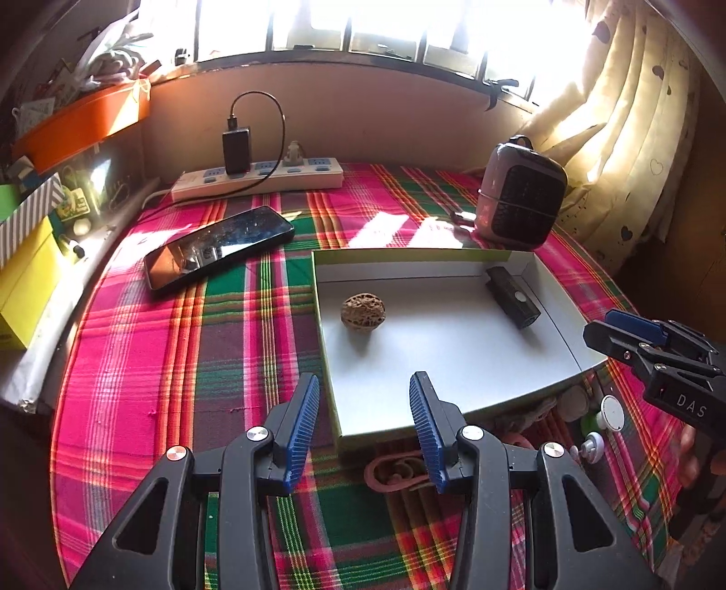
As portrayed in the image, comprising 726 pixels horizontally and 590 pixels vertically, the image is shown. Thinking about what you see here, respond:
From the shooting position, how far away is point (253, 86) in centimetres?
34.3

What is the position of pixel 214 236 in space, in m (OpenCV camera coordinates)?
(-0.153, -0.074, 0.254)

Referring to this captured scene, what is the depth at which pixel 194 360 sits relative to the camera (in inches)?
6.90

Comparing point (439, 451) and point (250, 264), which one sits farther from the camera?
point (250, 264)

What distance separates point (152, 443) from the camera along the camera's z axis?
0.13 m

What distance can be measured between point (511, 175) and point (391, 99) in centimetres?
30.0

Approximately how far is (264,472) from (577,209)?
87.1 centimetres

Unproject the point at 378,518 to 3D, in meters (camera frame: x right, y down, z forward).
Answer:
(0.009, 0.118, 0.124)

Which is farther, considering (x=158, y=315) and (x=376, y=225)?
(x=376, y=225)

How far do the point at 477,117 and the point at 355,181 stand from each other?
31.4cm

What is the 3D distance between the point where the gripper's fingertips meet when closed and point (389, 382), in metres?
0.06

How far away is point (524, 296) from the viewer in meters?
0.23

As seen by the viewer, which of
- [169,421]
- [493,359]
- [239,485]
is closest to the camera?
[239,485]

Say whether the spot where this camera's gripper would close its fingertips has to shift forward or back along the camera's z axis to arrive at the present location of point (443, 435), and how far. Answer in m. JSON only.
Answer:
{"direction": "back", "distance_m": 0.054}

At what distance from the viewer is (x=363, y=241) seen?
0.949 feet

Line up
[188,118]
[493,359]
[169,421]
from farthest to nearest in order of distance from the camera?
[188,118], [493,359], [169,421]

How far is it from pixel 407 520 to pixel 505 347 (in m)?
0.16

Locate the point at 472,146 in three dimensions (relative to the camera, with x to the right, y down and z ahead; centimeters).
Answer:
(23.4, -34.4, 48.9)

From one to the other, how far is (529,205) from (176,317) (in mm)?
392

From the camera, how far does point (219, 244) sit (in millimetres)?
245

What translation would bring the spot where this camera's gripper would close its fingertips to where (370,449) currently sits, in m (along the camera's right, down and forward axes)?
(0.005, 0.049, 0.022)

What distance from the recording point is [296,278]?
0.24 m

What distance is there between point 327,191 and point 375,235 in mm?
129

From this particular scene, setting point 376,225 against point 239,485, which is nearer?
point 239,485

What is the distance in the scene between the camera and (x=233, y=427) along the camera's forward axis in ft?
0.49

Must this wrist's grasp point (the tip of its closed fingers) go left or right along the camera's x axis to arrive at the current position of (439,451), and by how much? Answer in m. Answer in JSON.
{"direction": "right", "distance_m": 0.023}

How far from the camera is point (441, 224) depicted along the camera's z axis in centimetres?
33.6
